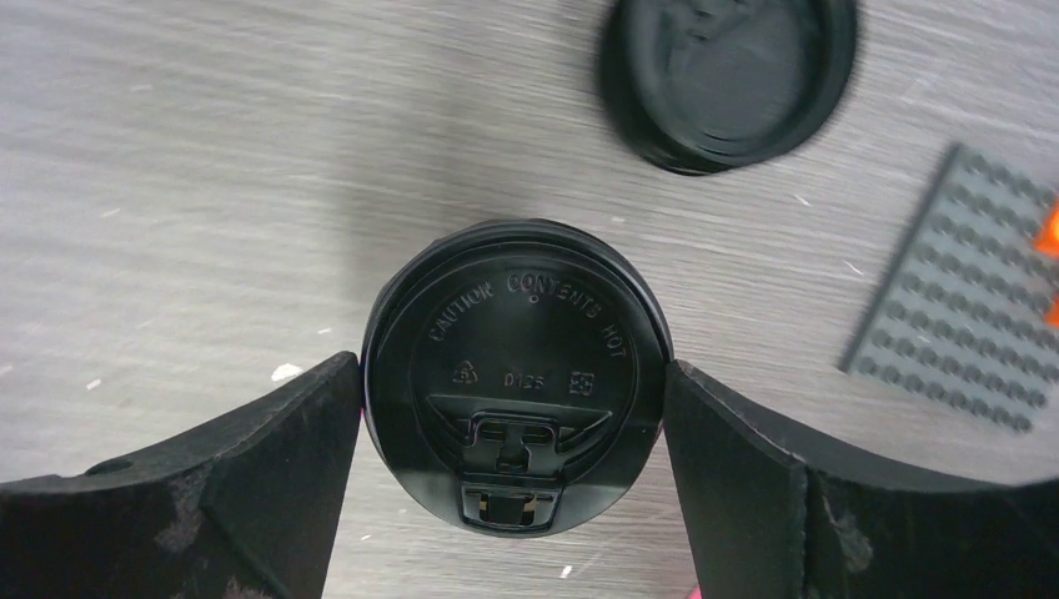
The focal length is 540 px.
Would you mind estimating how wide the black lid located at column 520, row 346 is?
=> about 79 millimetres
